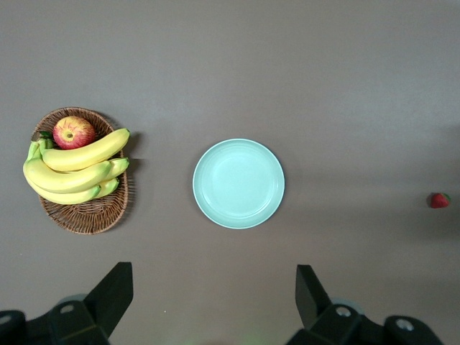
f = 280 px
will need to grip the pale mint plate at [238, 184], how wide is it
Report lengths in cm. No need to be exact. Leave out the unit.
20

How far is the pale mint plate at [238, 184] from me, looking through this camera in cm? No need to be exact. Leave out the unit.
62

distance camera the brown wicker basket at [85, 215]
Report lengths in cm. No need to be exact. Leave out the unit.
64

